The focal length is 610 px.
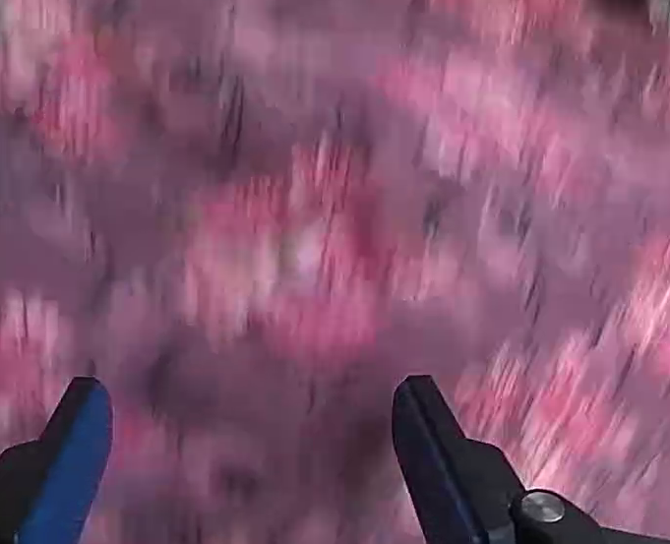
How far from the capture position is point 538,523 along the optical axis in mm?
79

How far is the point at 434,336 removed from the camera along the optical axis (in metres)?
0.155

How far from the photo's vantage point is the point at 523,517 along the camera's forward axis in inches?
3.19

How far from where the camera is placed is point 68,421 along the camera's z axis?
0.319 feet

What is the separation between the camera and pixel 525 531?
0.080 m

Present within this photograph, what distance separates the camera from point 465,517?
0.279 ft
